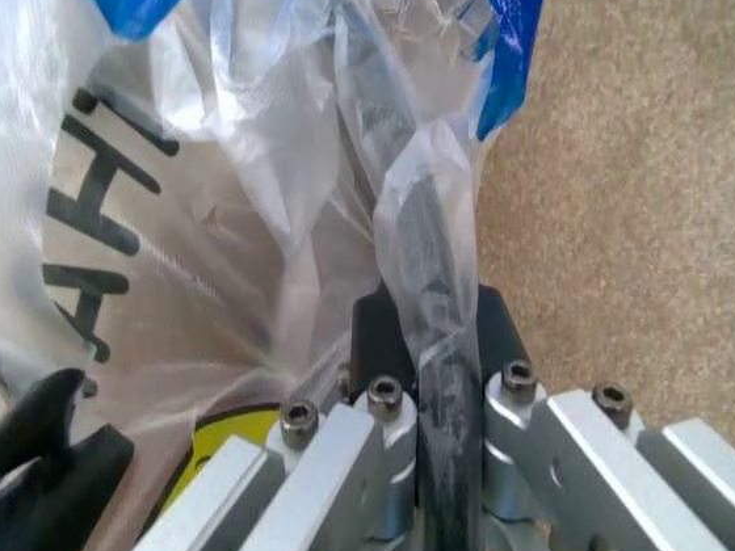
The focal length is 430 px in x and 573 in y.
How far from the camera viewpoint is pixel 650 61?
34.5 cm

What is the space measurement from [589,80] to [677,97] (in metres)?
0.065

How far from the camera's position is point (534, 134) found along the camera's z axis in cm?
36.4

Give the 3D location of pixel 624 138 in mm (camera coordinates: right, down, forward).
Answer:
(207, -83, 339)

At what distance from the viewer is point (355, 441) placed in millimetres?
75

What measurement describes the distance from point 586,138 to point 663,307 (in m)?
0.117

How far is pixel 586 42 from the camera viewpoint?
365 millimetres

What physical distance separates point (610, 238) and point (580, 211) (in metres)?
0.027

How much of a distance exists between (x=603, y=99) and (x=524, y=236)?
0.359 ft

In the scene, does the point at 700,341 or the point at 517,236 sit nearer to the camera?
the point at 700,341

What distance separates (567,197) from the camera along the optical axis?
0.344 meters

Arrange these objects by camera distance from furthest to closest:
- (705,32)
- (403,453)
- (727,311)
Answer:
1. (705,32)
2. (727,311)
3. (403,453)

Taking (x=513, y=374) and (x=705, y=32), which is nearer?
(x=513, y=374)

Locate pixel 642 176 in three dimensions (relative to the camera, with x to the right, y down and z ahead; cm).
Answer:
(21.5, -5.8, 32.8)

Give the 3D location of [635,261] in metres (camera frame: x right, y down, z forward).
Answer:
(0.202, -0.008, 0.316)

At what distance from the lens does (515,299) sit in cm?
34.0

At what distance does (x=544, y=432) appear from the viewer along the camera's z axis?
0.082 m

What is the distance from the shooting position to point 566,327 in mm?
322

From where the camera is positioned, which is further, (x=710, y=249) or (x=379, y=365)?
(x=710, y=249)

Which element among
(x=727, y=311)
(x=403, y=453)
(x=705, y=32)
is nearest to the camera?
(x=403, y=453)

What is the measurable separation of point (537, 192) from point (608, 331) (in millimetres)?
100

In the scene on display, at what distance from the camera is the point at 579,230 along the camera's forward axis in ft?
1.101
